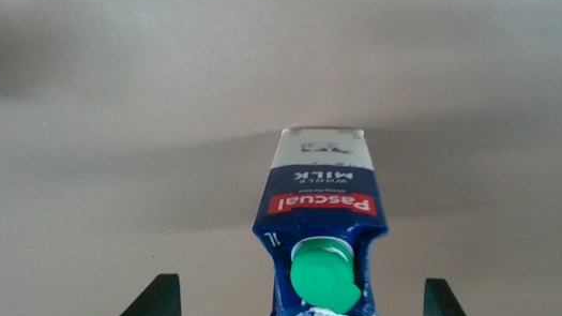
What gripper opening do I need for the cap near (321, 273)?
29 mm
Looking at this photo, what's the depth of the cap near (321, 273)?
192 mm
